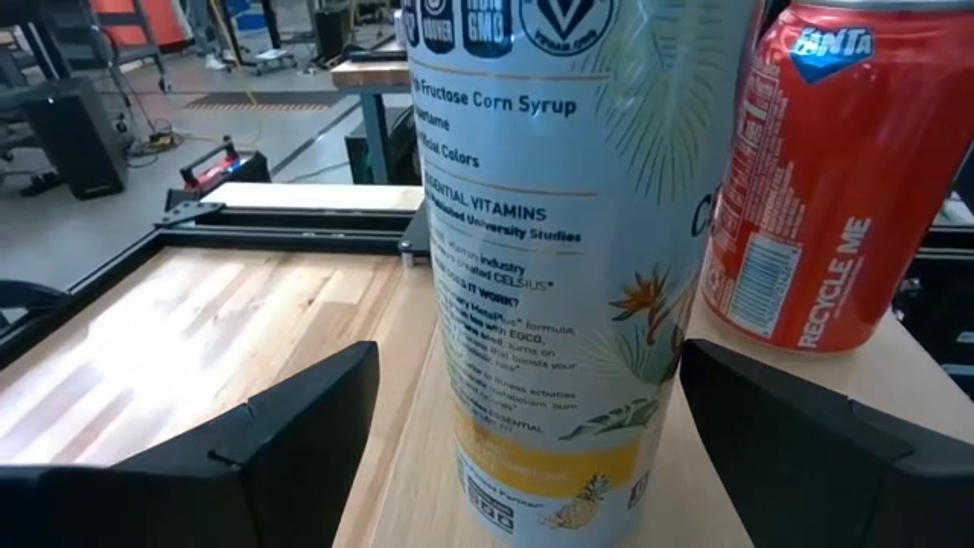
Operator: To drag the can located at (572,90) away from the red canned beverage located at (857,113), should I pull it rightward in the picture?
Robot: No.
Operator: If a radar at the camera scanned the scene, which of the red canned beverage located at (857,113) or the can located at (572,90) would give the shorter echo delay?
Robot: The can.
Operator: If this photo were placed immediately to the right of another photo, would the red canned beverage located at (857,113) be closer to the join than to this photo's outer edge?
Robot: No.
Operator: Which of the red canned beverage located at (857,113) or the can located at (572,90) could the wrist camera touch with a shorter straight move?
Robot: The can.
